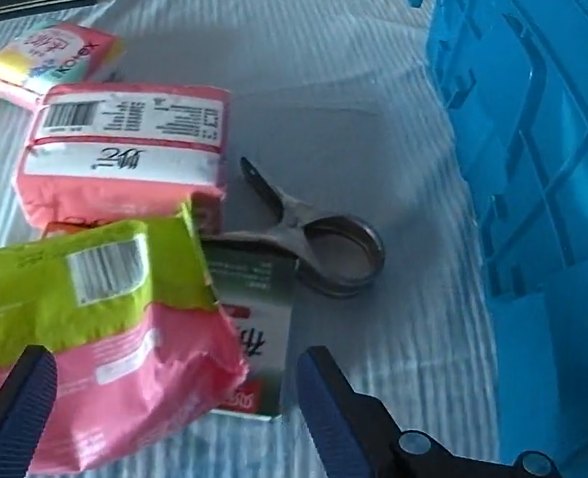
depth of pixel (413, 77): 37.1 cm.
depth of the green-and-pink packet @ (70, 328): 16.8 cm.
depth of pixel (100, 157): 20.6 cm.
